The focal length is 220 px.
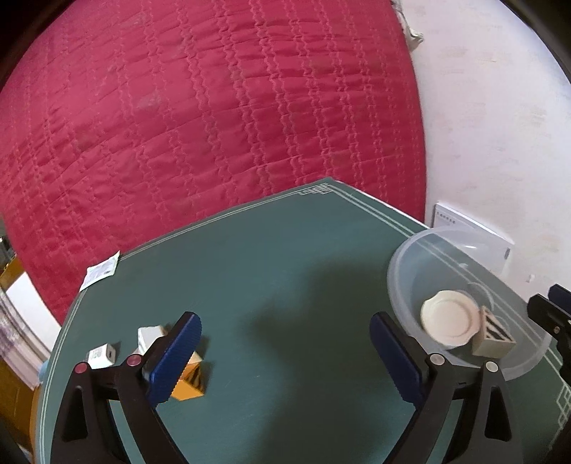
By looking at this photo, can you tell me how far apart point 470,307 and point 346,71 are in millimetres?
693

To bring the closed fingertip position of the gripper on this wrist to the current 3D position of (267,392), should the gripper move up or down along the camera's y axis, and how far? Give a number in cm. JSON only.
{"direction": "down", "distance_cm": 9.4}

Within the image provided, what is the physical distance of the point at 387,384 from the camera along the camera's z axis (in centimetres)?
15.1

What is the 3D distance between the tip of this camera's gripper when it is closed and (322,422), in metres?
0.108

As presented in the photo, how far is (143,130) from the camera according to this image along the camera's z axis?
414 millimetres

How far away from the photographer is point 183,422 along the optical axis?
0.147m

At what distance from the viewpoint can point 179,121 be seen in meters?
0.441

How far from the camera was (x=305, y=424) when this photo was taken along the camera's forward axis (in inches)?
5.45

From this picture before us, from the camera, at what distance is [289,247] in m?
0.355

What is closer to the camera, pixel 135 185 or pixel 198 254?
pixel 198 254

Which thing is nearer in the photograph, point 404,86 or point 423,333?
point 423,333

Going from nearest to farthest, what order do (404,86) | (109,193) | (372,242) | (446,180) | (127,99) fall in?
(372,242) → (127,99) → (109,193) → (404,86) → (446,180)

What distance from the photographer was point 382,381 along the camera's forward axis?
15.5 centimetres

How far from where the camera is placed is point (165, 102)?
0.399 m

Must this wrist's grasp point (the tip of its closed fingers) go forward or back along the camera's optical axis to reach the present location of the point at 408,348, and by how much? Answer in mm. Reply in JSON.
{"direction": "back", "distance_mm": 56}

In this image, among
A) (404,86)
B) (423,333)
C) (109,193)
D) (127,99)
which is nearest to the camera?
(423,333)

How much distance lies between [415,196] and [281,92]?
26.12 inches

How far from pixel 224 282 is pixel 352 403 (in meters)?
0.239

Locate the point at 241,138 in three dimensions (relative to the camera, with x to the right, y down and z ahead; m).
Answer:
(-0.120, -0.296, 0.518)

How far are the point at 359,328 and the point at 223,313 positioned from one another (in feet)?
0.539

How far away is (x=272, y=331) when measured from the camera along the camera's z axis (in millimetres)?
228

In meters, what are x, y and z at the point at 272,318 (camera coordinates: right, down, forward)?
(-0.017, 0.077, 0.245)

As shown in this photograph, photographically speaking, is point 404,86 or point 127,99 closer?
point 127,99

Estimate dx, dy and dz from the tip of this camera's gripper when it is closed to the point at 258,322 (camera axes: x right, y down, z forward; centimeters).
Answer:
(-3.3, 4.8, 11.2)

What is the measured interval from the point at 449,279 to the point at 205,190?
572 millimetres

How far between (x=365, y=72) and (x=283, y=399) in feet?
2.701

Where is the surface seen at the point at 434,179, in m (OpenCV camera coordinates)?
(0.633, -0.306, 0.757)
